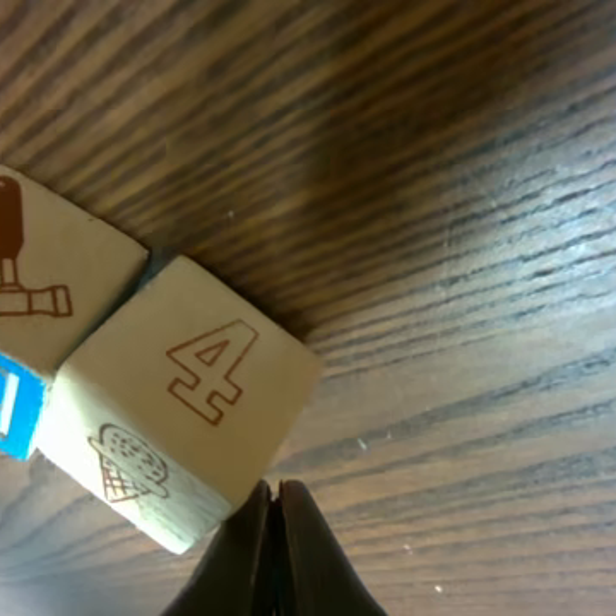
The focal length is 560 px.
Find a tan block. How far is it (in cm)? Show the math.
Location: (185, 384)
Opposite edges: (104, 498), (251, 305)
Apparent size = sqrt((251 - 104)**2 + (498 - 305)**2) = 243 px
Actual size ~ 4.0 cm
Distance = focal length * actual size / apparent size = 560 * 4.0 / 243 = 9.2 cm
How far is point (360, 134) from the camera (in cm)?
7.3
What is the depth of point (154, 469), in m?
0.082
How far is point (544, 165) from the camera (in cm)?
6.9
